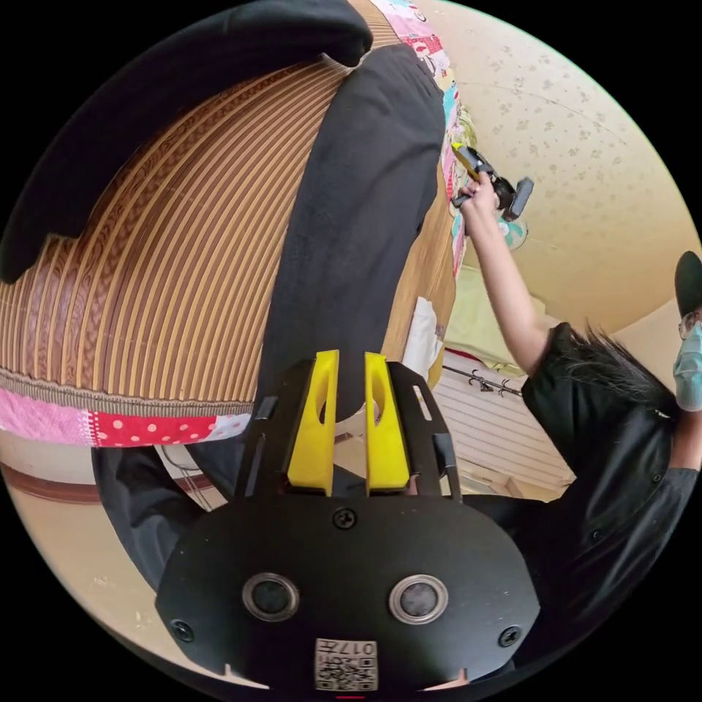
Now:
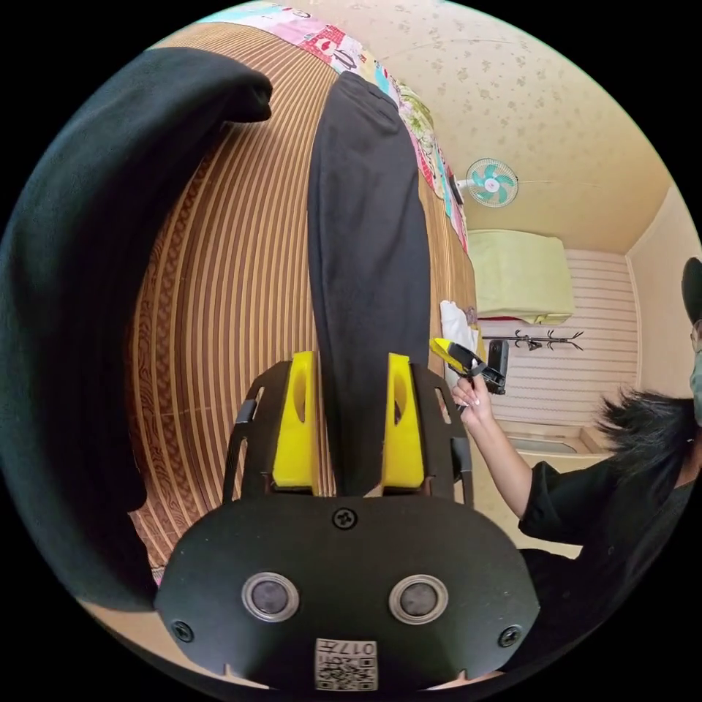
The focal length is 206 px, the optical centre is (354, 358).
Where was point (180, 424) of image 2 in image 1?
[159, 203]
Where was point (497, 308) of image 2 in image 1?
[463, 343]
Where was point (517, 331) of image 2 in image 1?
[474, 370]
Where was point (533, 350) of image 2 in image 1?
[483, 392]
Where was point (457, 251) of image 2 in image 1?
[447, 268]
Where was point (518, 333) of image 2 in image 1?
[474, 372]
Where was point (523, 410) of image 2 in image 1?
[458, 445]
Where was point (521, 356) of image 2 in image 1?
[470, 394]
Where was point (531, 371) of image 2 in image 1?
[475, 411]
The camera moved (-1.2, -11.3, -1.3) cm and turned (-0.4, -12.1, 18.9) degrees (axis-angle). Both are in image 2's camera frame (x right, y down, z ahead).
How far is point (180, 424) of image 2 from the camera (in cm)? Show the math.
In image 1: (159, 203)
Lens distortion: too large to triangulate
Estimated depth ≈ 12.0 cm
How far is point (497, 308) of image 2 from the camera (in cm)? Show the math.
In image 1: (463, 343)
Lens distortion: too large to triangulate
Estimated depth ≈ 185.4 cm
